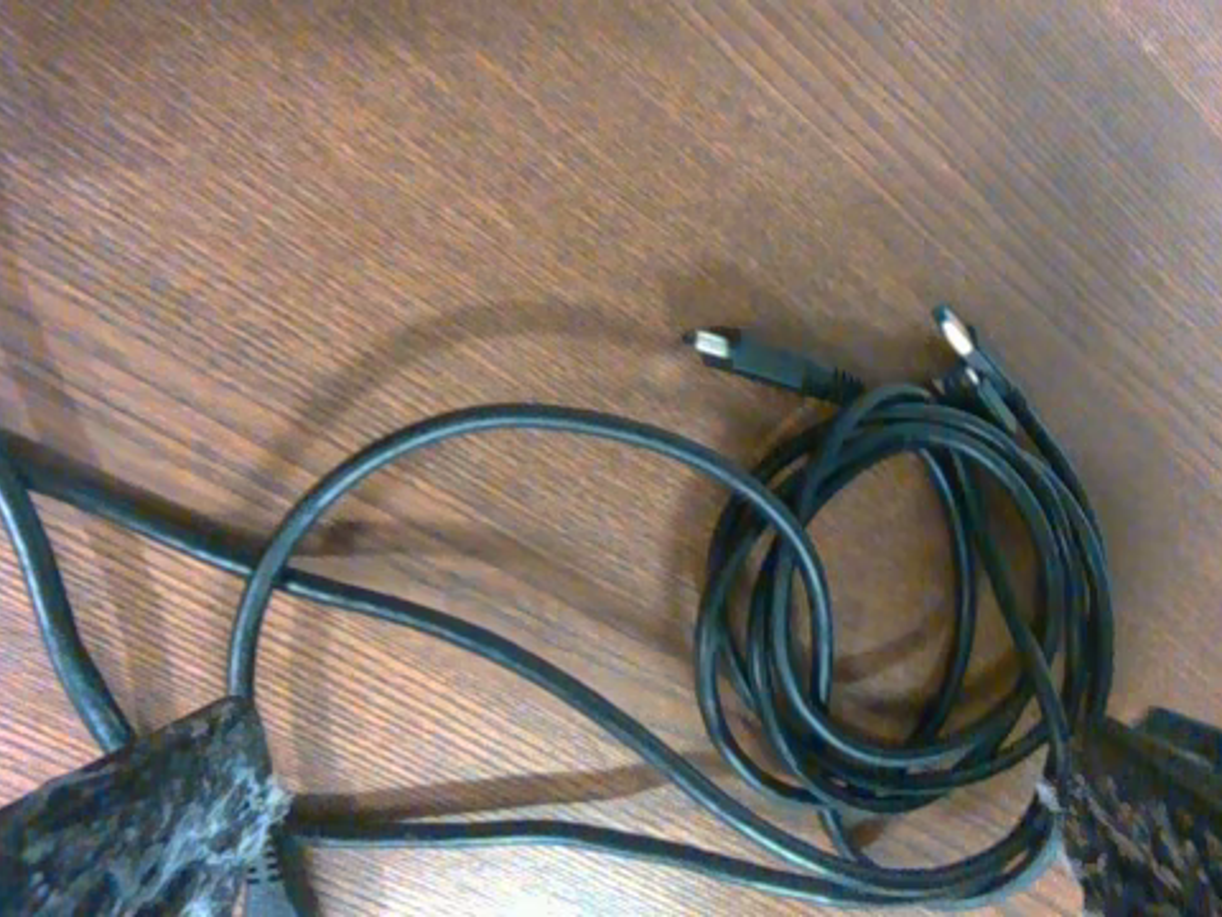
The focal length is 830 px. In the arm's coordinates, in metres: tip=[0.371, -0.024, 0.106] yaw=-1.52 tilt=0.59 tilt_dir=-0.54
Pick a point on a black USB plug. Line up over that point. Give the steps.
Black USB plug: at (767, 365)
Where the gripper would land: (511, 607)
Gap right in the picture ≈ 0.065 m
Gap up in the picture ≈ 0.063 m
Picture right, in the arm's axes = (cos(yaw), sin(yaw)) = (cos(-1.52), sin(-1.52)) = (0.051, -0.999)
Picture up, in the arm's axes = (-sin(yaw), cos(yaw)) = (0.999, 0.051)
Move = gap right × picture right + gap up × picture up = 0.065 × (0.051, -0.999) + 0.063 × (0.999, 0.051) = (0.066, -0.062) m
Goal = tip + move = (0.371, -0.024) + (0.066, -0.062) = (0.437, -0.086) m
Distance to move = √(0.066² + (-0.062)²) = 0.091 m
Lined up to begin with (within 0.02 m)? 0.091 ≥ 0.02, so no
